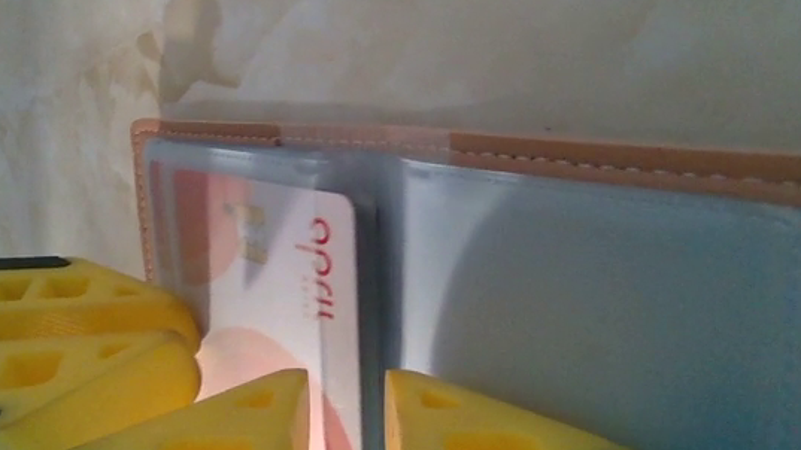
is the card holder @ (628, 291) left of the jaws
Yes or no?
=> no
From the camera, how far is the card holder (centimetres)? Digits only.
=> 7.5
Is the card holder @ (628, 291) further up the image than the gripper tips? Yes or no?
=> yes
